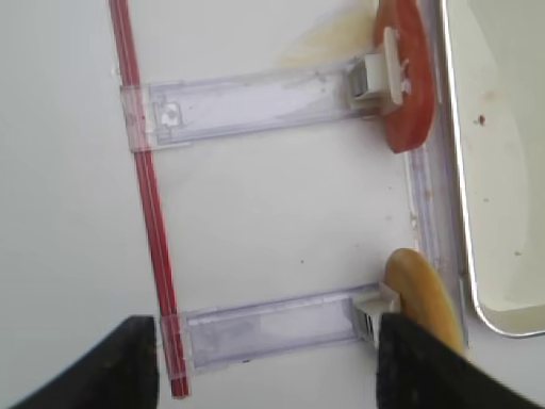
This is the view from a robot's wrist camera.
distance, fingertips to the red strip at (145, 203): 216 millimeters
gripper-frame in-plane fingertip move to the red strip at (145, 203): left: 72 millimeters, down: 31 millimeters
